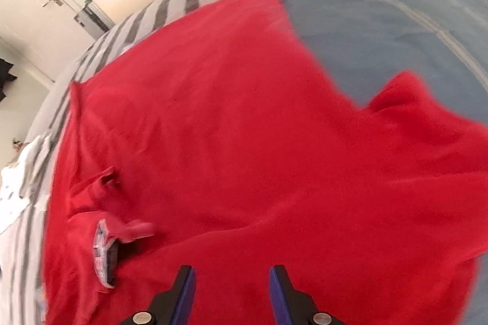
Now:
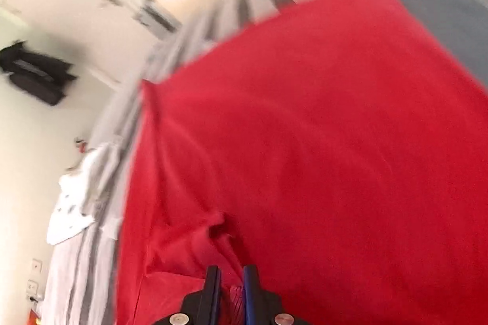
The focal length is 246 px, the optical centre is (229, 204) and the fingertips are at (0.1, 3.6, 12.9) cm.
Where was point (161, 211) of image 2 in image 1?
[74, 178]
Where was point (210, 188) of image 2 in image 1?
[108, 156]
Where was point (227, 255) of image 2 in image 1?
[112, 195]
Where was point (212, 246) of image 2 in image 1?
[104, 189]
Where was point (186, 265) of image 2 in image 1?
[90, 205]
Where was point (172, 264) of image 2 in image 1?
[82, 207]
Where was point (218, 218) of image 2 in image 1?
[108, 171]
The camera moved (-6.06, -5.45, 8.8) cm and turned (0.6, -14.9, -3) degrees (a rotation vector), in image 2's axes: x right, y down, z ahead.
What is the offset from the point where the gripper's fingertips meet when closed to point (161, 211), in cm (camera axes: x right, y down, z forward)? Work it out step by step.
In image 1: (74, 178)
Lens distortion: too large to triangulate
Depth ~ 27.6 cm
Right of the camera ~ -7.8 cm
Down from the camera ~ 0.8 cm
From the fingertips = (right, down, depth) - fingertips = (-7.8, 0.8, 27.6) - (0.1, 3.6, 12.9) = (-7.9, -2.8, 14.7) cm
Between the fingers? no
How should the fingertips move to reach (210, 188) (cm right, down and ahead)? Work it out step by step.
In image 1: (108, 156)
Lens distortion: too large to triangulate
Depth ~ 24.9 cm
Right of the camera = (x - centre x) * depth / focal length = (210 - 229) * 24.9 / 246 = -1.9 cm
Down from the camera = (y - centre y) * depth / focal length = (188 - 204) * 24.9 / 246 = -1.6 cm
From the fingertips = (right, down, depth) - fingertips = (-1.9, -1.6, 24.9) - (0.1, 3.6, 12.9) = (-2.0, -5.2, 12.0) cm
Between the fingers? no
